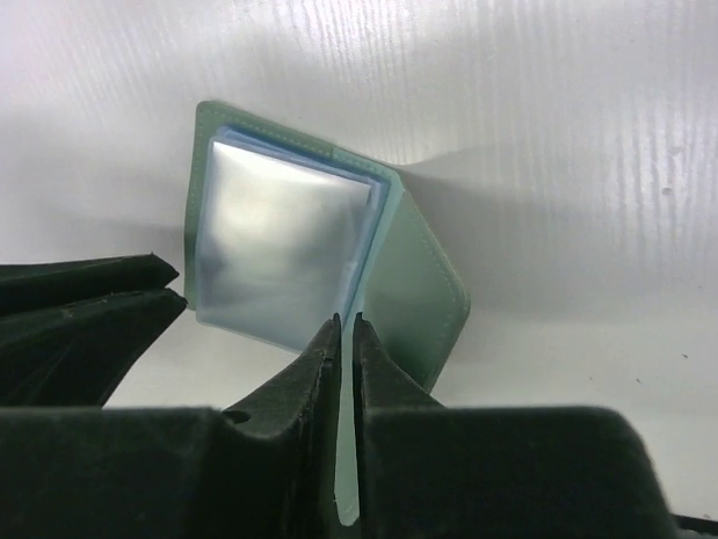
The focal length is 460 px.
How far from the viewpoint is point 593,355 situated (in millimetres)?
171

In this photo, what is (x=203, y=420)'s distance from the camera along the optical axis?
0.034m

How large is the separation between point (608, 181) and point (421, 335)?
0.254 ft

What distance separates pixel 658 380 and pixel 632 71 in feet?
0.365

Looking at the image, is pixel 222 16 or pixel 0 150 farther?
pixel 0 150

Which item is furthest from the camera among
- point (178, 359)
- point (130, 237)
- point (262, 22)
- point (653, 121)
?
point (178, 359)

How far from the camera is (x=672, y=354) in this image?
6.33 inches

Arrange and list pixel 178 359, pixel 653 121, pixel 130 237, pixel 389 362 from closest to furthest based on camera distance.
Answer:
pixel 389 362
pixel 653 121
pixel 130 237
pixel 178 359

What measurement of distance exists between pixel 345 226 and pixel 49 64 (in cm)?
14.8

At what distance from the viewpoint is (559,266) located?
0.527 feet

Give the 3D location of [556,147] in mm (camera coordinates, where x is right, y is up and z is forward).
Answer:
(63, 39, 144)

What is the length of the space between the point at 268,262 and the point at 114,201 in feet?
0.292

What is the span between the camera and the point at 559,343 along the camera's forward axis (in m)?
0.174

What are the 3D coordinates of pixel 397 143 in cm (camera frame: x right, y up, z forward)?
(1.4, 4.5, 16.1)

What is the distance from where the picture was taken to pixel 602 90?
133 millimetres

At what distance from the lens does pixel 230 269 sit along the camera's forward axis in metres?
0.198

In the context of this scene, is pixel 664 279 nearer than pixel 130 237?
Yes

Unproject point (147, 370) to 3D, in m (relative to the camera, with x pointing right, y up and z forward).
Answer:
(-0.126, -0.060, 0.272)

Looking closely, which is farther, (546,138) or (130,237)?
(130,237)

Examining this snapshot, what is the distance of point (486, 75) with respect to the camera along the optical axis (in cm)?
14.2

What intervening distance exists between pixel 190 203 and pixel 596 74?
16.5 centimetres

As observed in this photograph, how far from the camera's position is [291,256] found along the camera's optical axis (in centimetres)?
19.0

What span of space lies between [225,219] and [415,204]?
0.078m
